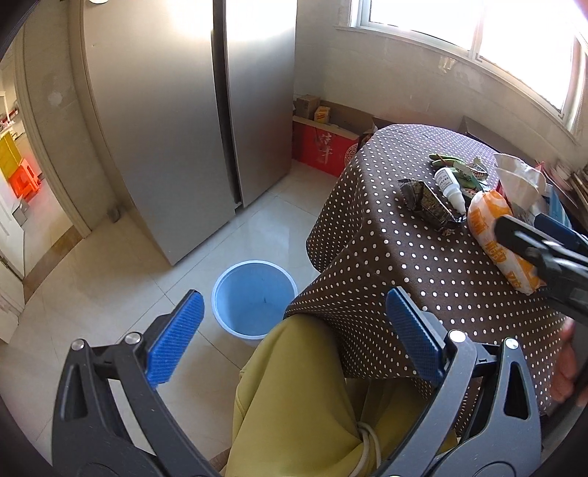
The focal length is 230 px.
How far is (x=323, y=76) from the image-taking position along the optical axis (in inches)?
49.26

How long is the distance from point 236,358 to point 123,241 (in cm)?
89.6

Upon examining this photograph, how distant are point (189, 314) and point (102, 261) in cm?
130.7

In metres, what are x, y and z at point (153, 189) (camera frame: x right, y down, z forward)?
(-0.493, -0.131, 0.672)

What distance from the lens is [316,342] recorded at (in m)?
0.321

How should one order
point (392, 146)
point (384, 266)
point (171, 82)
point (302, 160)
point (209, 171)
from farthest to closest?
point (302, 160)
point (209, 171)
point (171, 82)
point (392, 146)
point (384, 266)

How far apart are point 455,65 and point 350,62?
0.640 metres

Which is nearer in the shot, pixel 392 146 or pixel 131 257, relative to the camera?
pixel 392 146

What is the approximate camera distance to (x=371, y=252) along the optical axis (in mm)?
195

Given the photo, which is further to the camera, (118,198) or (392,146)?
(118,198)

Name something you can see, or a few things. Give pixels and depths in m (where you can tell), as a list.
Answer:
- round table (422,264): 0.167 m
- crumpled white paper (521,180)
- little white bottle (450,185): 0.217 m
- dark foil packet (428,202): 0.194 m
- orange wrapper (486,223): 0.161 m
- pale blue bin (254,297): 0.810 m

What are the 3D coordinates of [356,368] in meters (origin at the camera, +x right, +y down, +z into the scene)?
(0.087, 0.202, 0.269)

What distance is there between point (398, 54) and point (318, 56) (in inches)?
20.53

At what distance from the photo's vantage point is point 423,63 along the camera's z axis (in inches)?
33.19

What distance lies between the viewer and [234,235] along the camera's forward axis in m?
1.093

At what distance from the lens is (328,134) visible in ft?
4.141

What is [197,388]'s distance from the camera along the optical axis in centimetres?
60.5

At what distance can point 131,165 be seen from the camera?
558 millimetres
